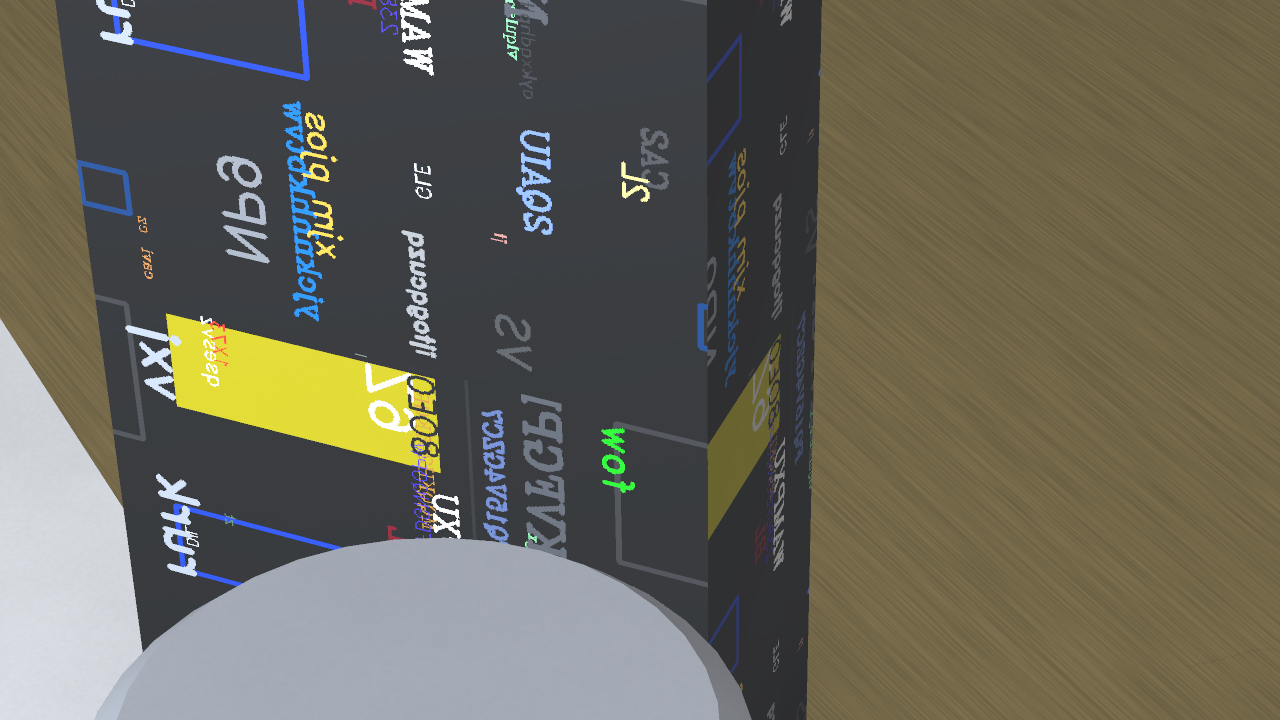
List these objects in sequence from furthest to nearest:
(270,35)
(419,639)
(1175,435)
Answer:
(1175,435) > (270,35) > (419,639)

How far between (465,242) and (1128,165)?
245 mm

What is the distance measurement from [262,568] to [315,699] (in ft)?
0.40

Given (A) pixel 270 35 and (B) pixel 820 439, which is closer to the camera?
(A) pixel 270 35

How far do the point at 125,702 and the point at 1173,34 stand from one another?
378 millimetres

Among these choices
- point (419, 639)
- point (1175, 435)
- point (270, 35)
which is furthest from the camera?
point (1175, 435)

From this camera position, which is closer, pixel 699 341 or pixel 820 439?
pixel 699 341

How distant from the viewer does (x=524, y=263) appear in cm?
43.9

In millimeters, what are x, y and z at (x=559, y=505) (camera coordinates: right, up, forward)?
(-11, -20, 461)

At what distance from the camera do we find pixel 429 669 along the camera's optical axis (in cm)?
37.4

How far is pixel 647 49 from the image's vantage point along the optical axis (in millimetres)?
411

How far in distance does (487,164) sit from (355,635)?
0.08 m

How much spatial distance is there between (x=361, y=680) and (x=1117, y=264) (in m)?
0.29

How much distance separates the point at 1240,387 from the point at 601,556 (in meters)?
0.17

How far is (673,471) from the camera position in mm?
449

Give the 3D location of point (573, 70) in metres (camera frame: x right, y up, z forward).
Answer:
(-0.008, 0.036, 0.418)

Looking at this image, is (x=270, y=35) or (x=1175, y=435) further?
(x=1175, y=435)

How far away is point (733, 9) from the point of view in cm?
41.4

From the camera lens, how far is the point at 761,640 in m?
0.49

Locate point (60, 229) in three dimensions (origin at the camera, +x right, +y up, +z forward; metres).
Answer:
(-0.110, 0.025, 0.641)

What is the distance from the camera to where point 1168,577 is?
555 millimetres

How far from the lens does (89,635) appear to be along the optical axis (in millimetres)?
547

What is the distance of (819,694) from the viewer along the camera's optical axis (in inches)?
21.00
